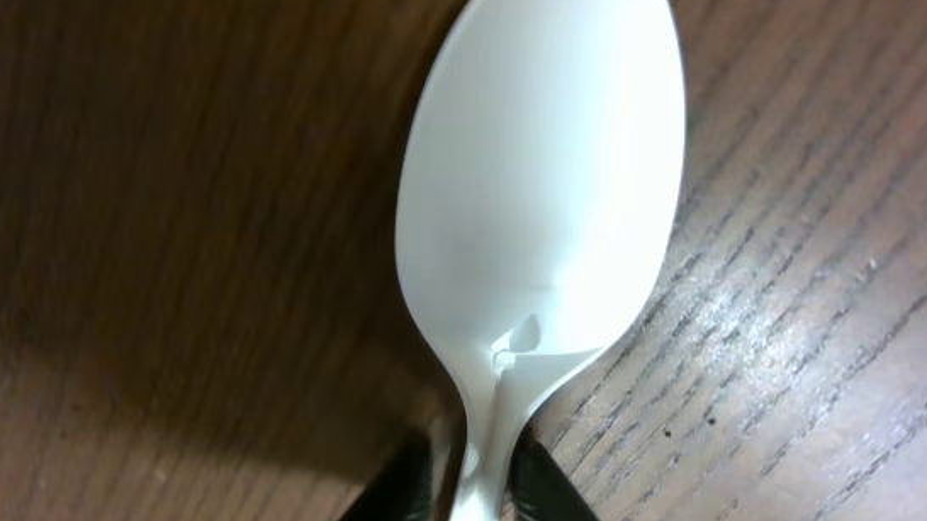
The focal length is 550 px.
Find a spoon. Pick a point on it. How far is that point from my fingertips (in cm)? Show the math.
Where the fingertips would meet: at (469, 486), depth ≈ 9.5 cm
Spoon: at (545, 153), depth ≈ 6.8 cm
Ahead = object depth − fingertip depth = 6.8 − 9.5 = -2.7 cm
Right of the fingertips ≈ 0.9 cm
Down from the fingertips ≈ -5.1 cm
Distance = √(ahead² + right² + down²) = √((-2.7)² + 0.9² + (-5.1)²) = 5.8 cm
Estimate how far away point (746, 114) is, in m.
0.071
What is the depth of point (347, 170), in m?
0.074
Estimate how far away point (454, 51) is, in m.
0.065
